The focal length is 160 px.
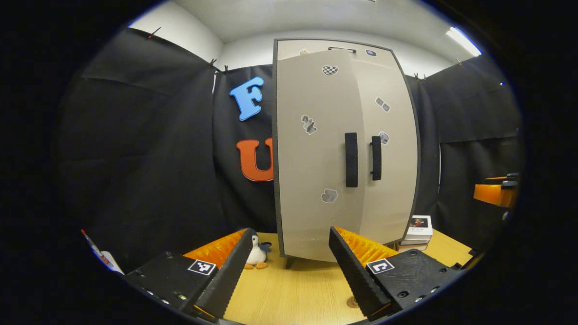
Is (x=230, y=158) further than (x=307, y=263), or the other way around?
(x=230, y=158)

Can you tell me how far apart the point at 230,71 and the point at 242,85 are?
217mm

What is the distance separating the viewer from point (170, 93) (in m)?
0.605

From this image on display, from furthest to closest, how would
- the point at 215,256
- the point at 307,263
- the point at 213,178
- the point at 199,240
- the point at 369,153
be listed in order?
1. the point at 213,178
2. the point at 199,240
3. the point at 307,263
4. the point at 369,153
5. the point at 215,256

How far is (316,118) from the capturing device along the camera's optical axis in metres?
0.420

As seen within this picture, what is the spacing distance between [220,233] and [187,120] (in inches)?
37.04

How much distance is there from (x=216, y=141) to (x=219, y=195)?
1.545ft

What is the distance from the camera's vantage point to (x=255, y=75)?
1027 millimetres

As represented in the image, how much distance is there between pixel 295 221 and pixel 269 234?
777mm

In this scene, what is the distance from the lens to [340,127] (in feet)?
1.301

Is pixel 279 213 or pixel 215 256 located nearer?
pixel 215 256

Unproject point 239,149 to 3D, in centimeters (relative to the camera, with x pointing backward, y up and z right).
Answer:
(-107.5, 10.7, -35.9)

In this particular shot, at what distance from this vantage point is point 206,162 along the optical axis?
0.953 metres

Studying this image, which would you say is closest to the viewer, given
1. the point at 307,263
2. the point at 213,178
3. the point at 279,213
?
the point at 279,213

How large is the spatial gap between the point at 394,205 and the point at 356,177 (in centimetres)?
23.9

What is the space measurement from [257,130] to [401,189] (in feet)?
3.145

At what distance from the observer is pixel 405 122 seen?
0.402 meters

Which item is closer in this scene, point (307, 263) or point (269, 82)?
point (307, 263)

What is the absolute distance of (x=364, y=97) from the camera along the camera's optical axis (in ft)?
1.263

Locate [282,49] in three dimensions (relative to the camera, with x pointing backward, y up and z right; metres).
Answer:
(-0.453, 0.498, -0.025)

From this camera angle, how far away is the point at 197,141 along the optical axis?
34.29 inches

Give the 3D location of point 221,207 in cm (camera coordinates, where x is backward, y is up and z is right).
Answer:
(-111.6, -40.7, -53.5)

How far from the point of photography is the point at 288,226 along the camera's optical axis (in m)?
0.471
